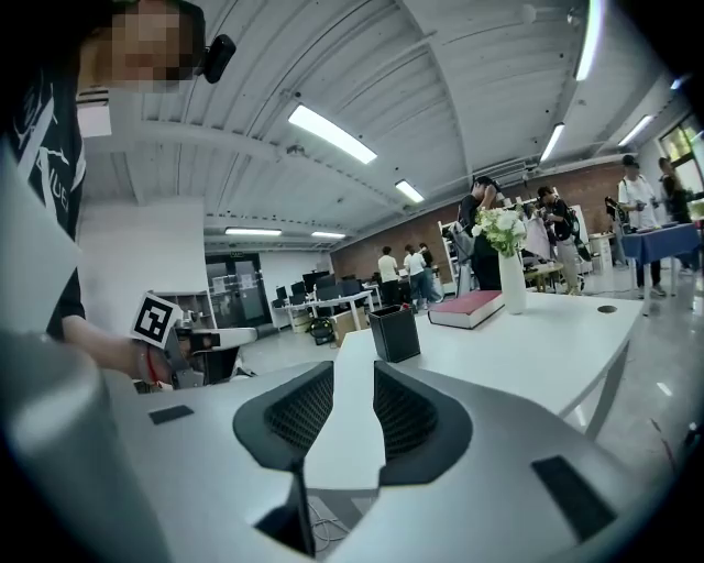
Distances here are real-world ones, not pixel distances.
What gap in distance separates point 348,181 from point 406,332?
3.076m

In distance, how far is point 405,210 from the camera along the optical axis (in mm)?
4484

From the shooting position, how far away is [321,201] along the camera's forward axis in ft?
11.351

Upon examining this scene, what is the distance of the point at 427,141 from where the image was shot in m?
2.081

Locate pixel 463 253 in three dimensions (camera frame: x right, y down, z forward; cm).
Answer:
(92.9, -23.0, 123.9)

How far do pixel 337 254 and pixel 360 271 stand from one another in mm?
1039

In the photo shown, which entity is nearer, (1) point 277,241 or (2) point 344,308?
(2) point 344,308

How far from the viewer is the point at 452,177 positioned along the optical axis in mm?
3258

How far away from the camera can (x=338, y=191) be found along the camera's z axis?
126.55 inches

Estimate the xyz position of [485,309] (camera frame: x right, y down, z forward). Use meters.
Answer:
(0.416, 0.090, 0.437)

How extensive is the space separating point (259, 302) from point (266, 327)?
2.522 ft

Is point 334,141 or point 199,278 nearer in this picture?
point 334,141

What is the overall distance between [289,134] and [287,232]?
120.59 inches

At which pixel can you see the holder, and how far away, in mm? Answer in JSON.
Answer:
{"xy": [395, 334], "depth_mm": 363}

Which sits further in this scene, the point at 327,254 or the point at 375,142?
the point at 327,254

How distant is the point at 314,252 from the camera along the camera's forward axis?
543.7 cm

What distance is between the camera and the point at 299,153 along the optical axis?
1524 mm

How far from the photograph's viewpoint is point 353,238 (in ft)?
17.406
